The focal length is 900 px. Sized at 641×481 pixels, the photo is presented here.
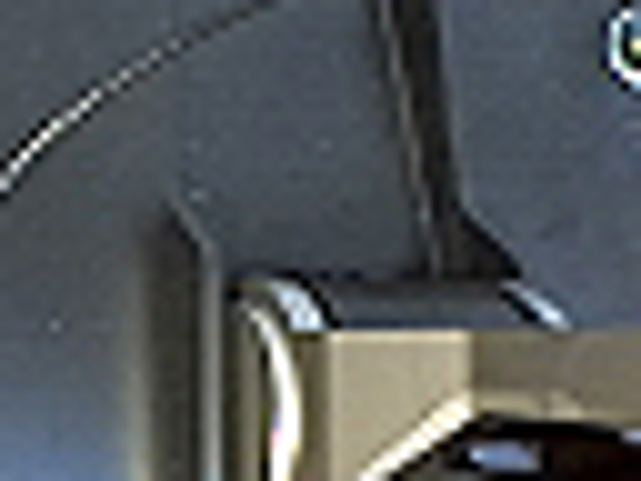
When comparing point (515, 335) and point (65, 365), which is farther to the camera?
point (65, 365)

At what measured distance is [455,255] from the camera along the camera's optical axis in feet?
1.929

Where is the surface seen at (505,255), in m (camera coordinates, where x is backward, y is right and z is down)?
(-0.581, 0.116, 0.010)

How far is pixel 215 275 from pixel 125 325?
0.055 metres

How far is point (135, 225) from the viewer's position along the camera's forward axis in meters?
0.467

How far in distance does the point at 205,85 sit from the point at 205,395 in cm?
20.9

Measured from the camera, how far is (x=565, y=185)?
647mm

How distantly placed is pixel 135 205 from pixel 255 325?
10.2 centimetres

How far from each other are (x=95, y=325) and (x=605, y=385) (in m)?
0.258

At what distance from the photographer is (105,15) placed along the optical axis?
1.607 ft

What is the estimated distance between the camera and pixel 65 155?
45.7 centimetres

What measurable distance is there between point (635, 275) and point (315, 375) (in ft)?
1.185

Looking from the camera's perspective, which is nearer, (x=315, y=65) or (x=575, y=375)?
(x=575, y=375)

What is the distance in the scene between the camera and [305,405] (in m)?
0.389

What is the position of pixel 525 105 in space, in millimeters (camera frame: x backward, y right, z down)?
(-645, 141, -93)

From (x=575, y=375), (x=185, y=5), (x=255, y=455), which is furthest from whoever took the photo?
(x=185, y=5)

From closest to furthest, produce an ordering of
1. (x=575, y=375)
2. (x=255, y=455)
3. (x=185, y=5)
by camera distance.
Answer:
(x=575, y=375) < (x=255, y=455) < (x=185, y=5)

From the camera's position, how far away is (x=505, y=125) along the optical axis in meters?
0.630

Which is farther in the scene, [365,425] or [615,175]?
[615,175]

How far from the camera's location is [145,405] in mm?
442

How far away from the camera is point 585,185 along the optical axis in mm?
656

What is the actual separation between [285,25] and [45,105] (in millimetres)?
198

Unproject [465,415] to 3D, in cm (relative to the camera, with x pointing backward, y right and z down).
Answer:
(-33.4, 5.3, 6.5)
